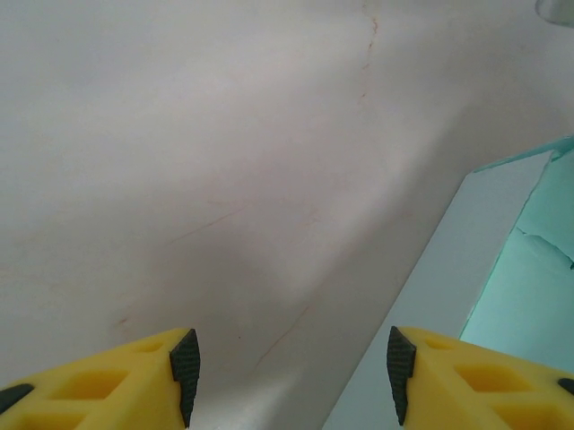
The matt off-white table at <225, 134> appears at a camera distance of 12.2 cm.
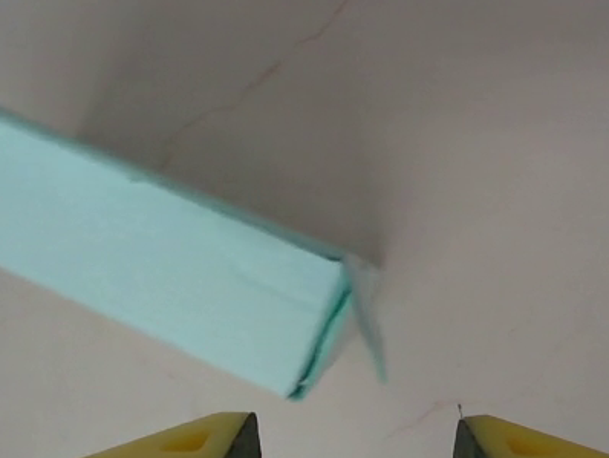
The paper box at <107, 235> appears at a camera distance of 17.1 cm.
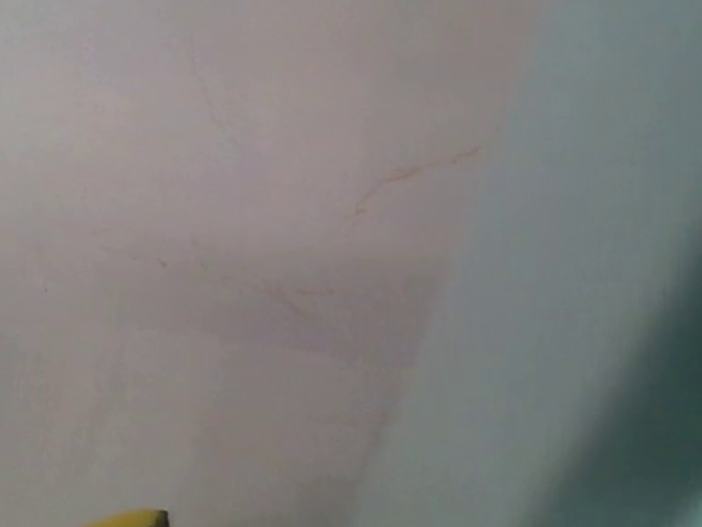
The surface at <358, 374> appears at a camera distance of 14.2 cm.
